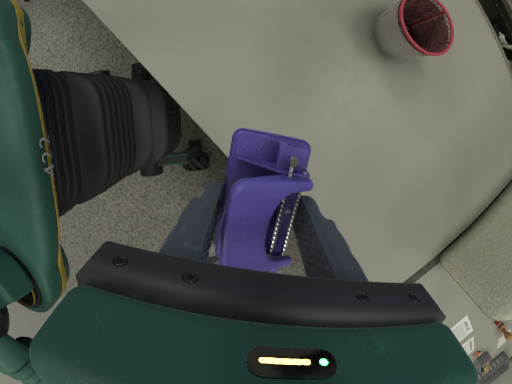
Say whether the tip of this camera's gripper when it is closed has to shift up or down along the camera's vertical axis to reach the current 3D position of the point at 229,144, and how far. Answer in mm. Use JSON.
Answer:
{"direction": "up", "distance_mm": 78}

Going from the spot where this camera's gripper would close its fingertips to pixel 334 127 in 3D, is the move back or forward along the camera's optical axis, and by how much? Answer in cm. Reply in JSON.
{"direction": "forward", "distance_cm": 18.5}

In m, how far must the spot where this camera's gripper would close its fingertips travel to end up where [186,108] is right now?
0.242

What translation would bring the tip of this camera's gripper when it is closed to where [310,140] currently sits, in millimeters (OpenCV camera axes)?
(79, -85, 192)

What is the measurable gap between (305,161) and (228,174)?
52mm

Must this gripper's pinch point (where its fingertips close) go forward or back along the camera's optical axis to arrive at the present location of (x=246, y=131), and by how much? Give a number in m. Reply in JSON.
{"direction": "back", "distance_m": 0.022}

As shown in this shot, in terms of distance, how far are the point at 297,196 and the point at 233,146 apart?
52mm

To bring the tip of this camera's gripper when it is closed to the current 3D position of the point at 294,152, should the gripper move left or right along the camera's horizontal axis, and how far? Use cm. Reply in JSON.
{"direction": "right", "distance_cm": 2.0}

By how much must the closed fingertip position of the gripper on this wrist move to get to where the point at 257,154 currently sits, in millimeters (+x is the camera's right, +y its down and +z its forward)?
(-1, -32, -19)

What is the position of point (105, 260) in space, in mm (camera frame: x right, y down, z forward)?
(-42, 19, 63)

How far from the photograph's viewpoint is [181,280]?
6.4cm

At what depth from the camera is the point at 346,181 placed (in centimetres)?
40.0

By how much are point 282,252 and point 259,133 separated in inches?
3.16

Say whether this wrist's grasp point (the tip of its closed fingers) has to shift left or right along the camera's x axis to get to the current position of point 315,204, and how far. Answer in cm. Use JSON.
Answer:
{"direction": "right", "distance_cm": 3.7}

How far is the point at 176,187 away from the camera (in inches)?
47.06

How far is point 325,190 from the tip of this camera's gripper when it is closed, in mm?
245

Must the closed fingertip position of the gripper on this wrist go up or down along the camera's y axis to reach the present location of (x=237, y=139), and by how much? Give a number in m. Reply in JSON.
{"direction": "up", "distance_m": 0.042}

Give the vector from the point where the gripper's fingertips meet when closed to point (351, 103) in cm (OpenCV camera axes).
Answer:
(14.1, -14.1, 17.2)

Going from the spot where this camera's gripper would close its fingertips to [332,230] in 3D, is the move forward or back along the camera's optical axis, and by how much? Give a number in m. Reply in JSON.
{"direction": "back", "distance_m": 0.050}

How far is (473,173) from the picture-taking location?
1.289 feet
